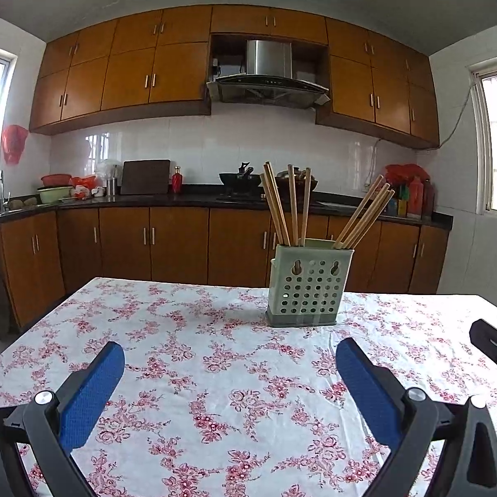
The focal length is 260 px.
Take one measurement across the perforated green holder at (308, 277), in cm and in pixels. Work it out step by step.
Physical span ≈ 15.1 cm
Edge pixels: (305, 326), (313, 239)
Span in pixels = sqrt((313 - 305)^2 + (326 - 239)^2) = 87 px
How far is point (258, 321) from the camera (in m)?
0.432
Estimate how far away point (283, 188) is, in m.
1.672
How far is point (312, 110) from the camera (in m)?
1.755
